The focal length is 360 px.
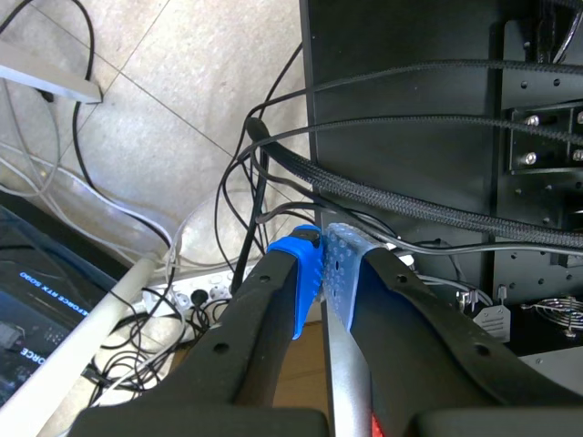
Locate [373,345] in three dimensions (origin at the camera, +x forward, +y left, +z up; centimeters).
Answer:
(9.7, -2.1, -3.3)

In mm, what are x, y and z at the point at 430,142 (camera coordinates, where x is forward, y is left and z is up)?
(313, -119, 73)

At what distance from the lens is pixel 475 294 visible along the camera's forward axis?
11.40 inches

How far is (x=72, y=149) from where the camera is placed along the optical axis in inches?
31.42

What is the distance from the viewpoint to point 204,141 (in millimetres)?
825

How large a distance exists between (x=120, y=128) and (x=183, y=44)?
0.764ft

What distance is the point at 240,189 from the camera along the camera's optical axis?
85.4 cm

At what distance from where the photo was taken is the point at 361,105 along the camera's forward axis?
0.299 m

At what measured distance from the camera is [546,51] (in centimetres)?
29.2

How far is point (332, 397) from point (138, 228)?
2.206ft

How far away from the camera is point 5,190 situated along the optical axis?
2.564 ft

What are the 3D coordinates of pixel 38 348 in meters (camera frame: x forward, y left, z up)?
(0.741, 0.535, -0.256)

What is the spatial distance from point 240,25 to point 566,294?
30.13 inches

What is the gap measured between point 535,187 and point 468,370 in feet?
1.112

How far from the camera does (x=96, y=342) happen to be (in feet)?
1.961

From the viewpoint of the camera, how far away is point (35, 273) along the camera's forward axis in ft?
2.458

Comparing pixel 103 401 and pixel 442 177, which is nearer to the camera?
pixel 442 177

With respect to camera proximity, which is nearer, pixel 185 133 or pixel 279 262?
pixel 279 262

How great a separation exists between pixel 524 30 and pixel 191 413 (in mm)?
371

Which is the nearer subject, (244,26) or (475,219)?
(475,219)

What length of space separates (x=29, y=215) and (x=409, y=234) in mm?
801

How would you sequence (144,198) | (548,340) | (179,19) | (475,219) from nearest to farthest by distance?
(475,219), (548,340), (179,19), (144,198)

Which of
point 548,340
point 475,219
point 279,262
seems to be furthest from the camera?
point 548,340
